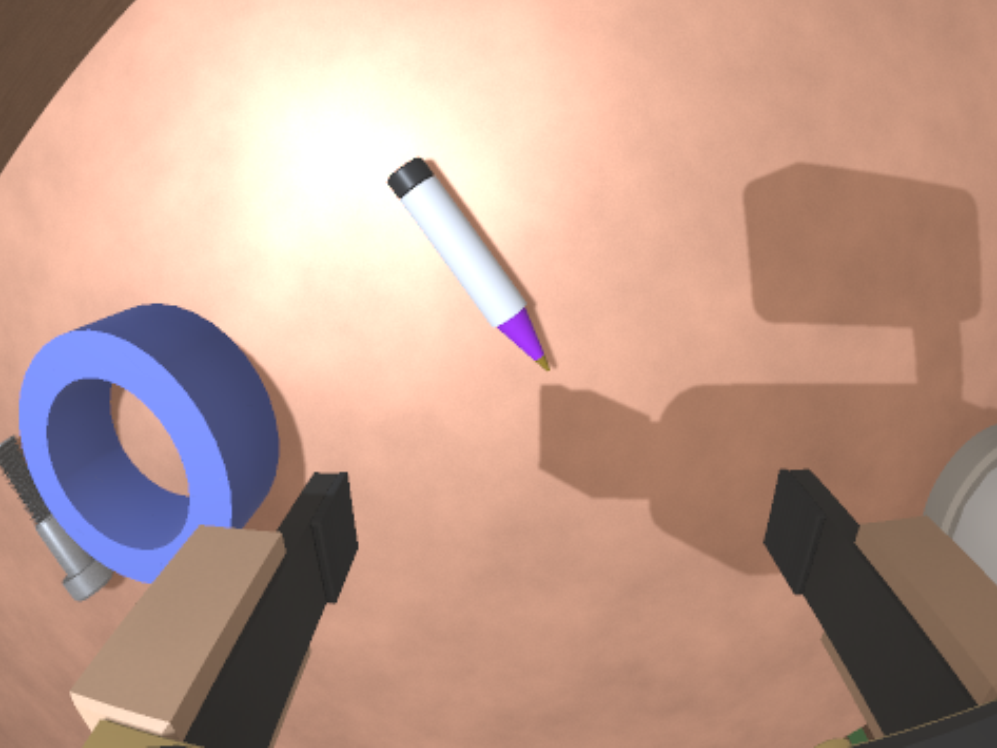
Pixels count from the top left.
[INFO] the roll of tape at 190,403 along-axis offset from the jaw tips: 70 millimetres
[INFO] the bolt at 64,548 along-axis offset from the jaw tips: 96 millimetres
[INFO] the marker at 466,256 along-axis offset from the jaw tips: 102 millimetres
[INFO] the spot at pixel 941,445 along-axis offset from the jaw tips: 112 millimetres
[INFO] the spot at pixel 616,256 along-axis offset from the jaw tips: 116 millimetres
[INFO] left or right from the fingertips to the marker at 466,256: Left
